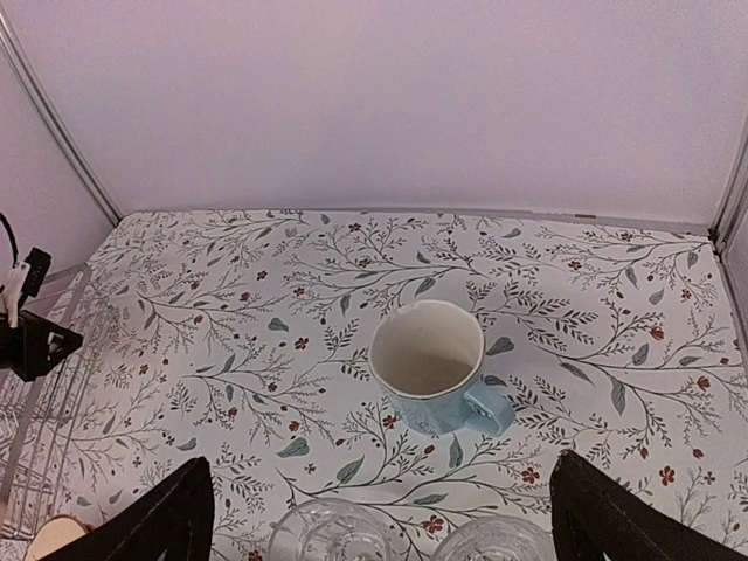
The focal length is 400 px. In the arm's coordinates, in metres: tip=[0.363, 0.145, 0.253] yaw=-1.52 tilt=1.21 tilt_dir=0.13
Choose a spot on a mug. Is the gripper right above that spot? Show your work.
Mug: at (427, 351)
Spot straight below the gripper: (446, 548)
Gap right in the picture ≈ 0.003 m
Gap up in the picture ≈ 0.153 m
Picture right, in the arm's axes = (cos(yaw), sin(yaw)) = (cos(-1.52), sin(-1.52)) = (0.051, -0.999)
Picture up, in the arm's axes = (-sin(yaw), cos(yaw)) = (0.999, 0.051)
Move = gap right * picture right + gap up * picture up = 0.003 * (0.051, -0.999) + 0.153 * (0.999, 0.051) = (0.153, 0.005) m
Target = tip + move = (0.363, 0.145) + (0.153, 0.005) = (0.516, 0.150) m
Distance to move = sqrt(0.153^2 + 0.005^2) = 0.153 m
Lined up (within 0.02 m)? 0.153 >= 0.02, so no
